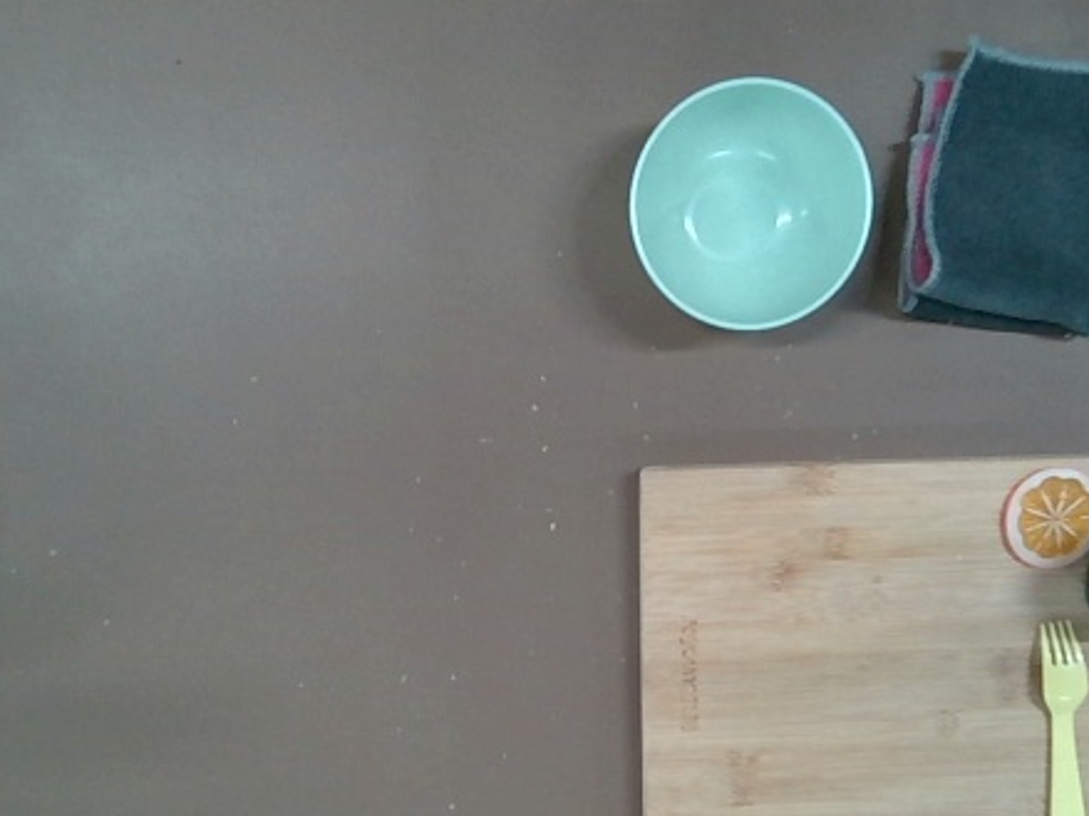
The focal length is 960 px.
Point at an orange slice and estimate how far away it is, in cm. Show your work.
Location: (1053, 514)
Endpoints: (1053, 470), (1053, 566)
Size in pixels = 566 - 470 = 96 px
Actual size ≈ 5.5 cm
Distance from the camera = focal length * actual size / size in pixels = 960 * 5.5 / 96 = 55.0 cm
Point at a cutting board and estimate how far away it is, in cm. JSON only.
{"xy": [844, 613], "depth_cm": 54.7}
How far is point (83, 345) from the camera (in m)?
0.531
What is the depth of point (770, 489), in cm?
53.5
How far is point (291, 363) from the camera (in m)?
0.534
